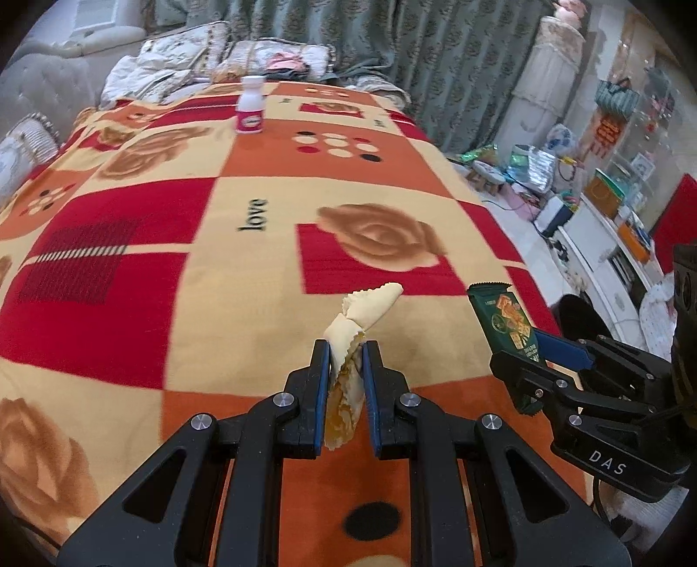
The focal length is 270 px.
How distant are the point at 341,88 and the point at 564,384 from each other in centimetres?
108.5

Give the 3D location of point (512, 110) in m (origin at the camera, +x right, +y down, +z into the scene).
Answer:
(1.411, -1.470, 1.570)

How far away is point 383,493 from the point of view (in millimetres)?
124

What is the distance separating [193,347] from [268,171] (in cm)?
24.3

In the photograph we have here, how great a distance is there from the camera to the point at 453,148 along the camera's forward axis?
6.609 ft

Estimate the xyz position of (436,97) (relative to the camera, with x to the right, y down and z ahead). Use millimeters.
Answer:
(716, -1467, 1635)

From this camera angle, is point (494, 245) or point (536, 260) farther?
point (536, 260)

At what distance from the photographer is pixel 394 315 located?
21.1 cm

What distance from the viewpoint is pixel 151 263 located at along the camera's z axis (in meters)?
0.192

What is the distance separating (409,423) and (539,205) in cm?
217.8

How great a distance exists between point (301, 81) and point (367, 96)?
0.525 metres

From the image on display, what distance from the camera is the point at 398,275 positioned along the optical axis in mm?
242

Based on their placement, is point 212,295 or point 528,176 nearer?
point 212,295

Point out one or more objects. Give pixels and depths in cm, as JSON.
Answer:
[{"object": "crumpled yellow wrapper", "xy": [366, 307], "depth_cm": 13.3}]

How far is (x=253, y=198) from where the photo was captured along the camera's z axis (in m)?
0.273

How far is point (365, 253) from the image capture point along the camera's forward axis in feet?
0.823

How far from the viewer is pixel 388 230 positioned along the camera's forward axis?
0.281m

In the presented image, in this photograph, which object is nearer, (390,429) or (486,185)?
(390,429)
